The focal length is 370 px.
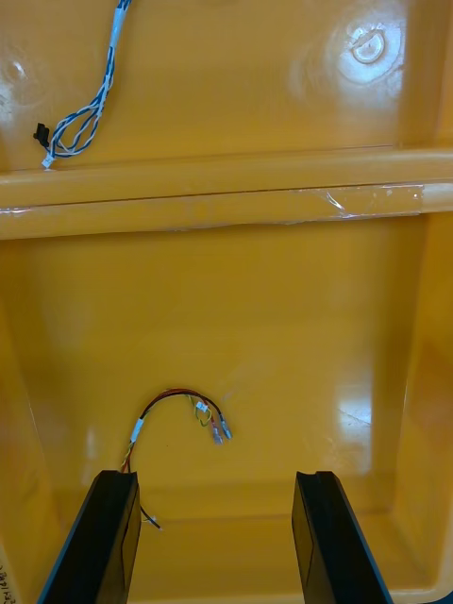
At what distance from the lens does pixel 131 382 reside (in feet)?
0.949

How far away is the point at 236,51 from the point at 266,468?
1.014 ft

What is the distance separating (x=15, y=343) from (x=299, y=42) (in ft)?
0.912

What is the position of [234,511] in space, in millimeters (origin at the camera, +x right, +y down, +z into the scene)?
(14, 189, 333)

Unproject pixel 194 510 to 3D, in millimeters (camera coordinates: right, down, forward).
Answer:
(-21, 187, 332)

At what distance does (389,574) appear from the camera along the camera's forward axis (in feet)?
0.968

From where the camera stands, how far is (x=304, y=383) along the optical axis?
292 millimetres

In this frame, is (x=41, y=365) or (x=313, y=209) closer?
(x=313, y=209)

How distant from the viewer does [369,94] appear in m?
0.227

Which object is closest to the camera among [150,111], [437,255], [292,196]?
[292,196]

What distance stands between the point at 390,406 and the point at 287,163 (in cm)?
22.1

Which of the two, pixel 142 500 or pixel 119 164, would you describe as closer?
pixel 119 164

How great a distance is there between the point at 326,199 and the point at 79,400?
0.773 ft

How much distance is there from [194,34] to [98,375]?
238 millimetres

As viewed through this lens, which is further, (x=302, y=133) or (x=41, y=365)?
(x=41, y=365)

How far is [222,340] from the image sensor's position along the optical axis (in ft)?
0.914

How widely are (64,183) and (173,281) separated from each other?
0.338 ft

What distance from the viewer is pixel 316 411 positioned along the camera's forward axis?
11.83 inches

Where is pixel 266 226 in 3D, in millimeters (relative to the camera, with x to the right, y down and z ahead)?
(32, -51, 251)

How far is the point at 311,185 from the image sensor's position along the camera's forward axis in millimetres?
182

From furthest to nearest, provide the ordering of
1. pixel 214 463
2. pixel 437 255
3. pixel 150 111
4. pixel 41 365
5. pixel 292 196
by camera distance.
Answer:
pixel 214 463 → pixel 41 365 → pixel 437 255 → pixel 150 111 → pixel 292 196

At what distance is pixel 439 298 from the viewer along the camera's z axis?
25.3 centimetres

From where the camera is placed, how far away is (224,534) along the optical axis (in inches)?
12.87
